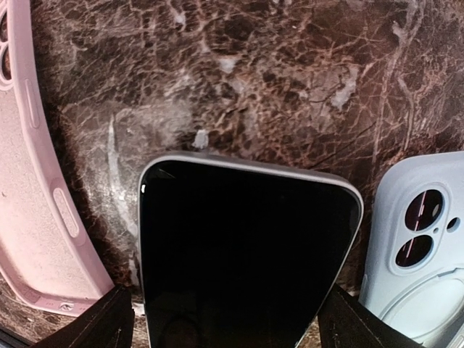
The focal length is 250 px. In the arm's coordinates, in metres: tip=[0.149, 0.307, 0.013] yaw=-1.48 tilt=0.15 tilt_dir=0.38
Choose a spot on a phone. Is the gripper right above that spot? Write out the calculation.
Phone: at (246, 254)
Spot straight below the gripper: (226, 300)
Gap right in the image ≈ 0.007 m
Gap up in the image ≈ 0.032 m
Image right, in the arm's axes = (cos(yaw), sin(yaw)) = (cos(-1.48), sin(-1.48)) = (0.091, -0.996)
Image up, in the arm's axes = (-sin(yaw), cos(yaw)) = (0.996, 0.091)
Move = gap right · image right + gap up · image up = 0.007 · (0.091, -0.996) + 0.032 · (0.996, 0.091) = (0.033, -0.004) m
New position = tip + move = (0.149, 0.307) + (0.033, -0.004) = (0.182, 0.303) m
Distance to move = √(0.033² + (-0.004)²) = 0.033 m
Lined up (within 0.02 m)? 0.033 ≥ 0.02, so no
